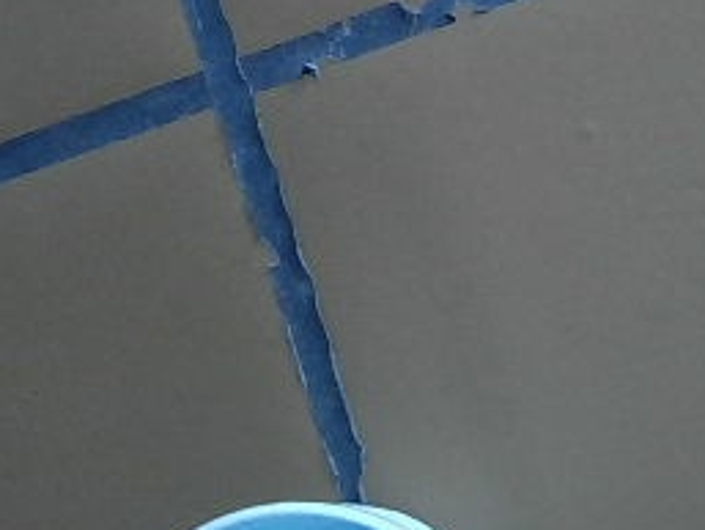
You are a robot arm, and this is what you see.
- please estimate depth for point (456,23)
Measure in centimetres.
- 31 centimetres
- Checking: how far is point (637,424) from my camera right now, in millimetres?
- 295 millimetres
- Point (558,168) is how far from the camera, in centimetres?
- 30 centimetres
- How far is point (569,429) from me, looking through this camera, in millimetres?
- 297 millimetres
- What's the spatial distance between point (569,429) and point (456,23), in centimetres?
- 10 centimetres
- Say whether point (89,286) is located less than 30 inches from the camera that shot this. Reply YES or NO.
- YES
